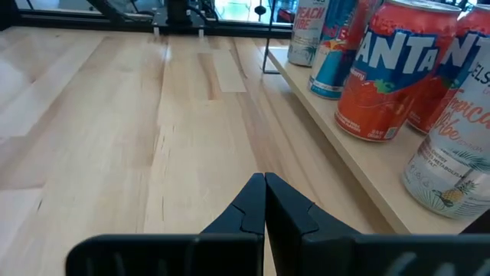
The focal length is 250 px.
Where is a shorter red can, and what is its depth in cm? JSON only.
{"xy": [379, 73], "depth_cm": 21.1}
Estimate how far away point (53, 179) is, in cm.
23.2
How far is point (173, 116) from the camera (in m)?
0.334
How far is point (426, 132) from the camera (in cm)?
26.8
